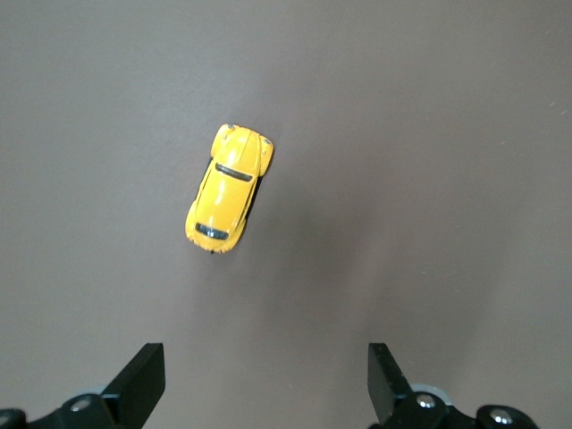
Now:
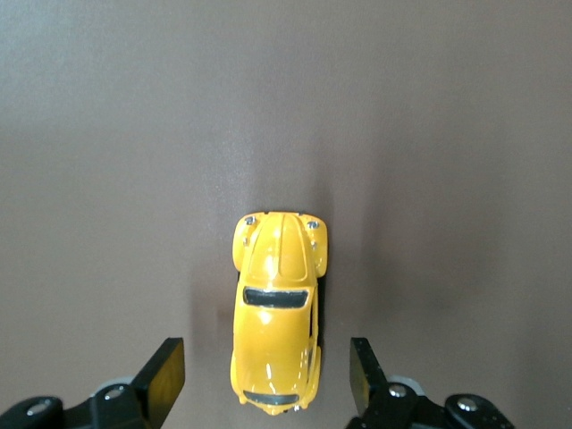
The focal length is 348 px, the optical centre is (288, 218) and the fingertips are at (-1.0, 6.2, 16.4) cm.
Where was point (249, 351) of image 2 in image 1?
[207, 197]
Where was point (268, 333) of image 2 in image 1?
[223, 189]
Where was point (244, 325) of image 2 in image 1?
[210, 181]
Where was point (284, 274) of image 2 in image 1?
[242, 163]
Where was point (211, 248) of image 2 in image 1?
[196, 138]
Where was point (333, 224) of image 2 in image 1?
[277, 147]
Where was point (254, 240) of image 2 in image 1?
[229, 138]
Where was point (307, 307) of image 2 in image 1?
[250, 184]
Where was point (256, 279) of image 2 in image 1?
[224, 161]
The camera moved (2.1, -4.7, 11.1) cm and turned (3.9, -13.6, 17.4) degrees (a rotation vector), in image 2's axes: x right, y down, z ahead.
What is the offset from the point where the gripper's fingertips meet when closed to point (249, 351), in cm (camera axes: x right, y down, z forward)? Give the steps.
In image 1: (207, 197)
Lens distortion: small
With the camera's turn undone = (207, 197) rotated by (-3.9, 13.6, -17.4) degrees = (291, 233)
Parallax in y = 233 - 351 = -118 px
Pixels from centre = 233 - 218 = 15 px
Depth = (focal length * move down - pixels from centre * move ahead) / parallax = (348 * (-4.7) - 15 * 11.1) / (-118) = (-1635.6 - 166.5) / (-118) = -1802.1 / (-118) = 15.3 cm
Right of the camera = (x - centre x) * depth / focal length = (249 - 288) * 15.3 / 348 = -1.7 cm
Down from the camera = (y - centre y) * depth / focal length = (351 - 218) * 15.3 / 348 = 5.8 cm
Offset = (right, down, depth) - fingertips = (-1.7, 5.8, 15.3) - (-1.0, 6.2, 16.4) = (-0.7, -0.4, -1.1) cm
Between the fingers? yes
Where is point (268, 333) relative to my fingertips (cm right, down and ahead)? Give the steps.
In image 1: (223, 189)
Lens distortion: small
With the camera's turn undone = (223, 189) rotated by (-3.9, 13.6, -17.4) degrees = (303, 221)
Parallax in y = 221 - 333 = -112 px
Pixels from centre = 221 - 218 = 3 px
Depth = (focal length * move down - pixels from centre * move ahead) / parallax = (348 * (-4.7) - 3 * 11.1) / (-112) = (-1635.6 - 33.3) / (-112) = -1668.9 / (-112) = 14.9 cm
Right of the camera = (x - centre x) * depth / focal length = (268 - 288) * 14.9 / 348 = -0.9 cm
Down from the camera = (y - centre y) * depth / focal length = (333 - 218) * 14.9 / 348 = 4.9 cm
Offset = (right, down, depth) - fingertips = (-0.9, 4.9, 14.9) - (-1.0, 6.2, 16.4) = (0.1, -1.3, -1.5) cm
Between the fingers? maybe
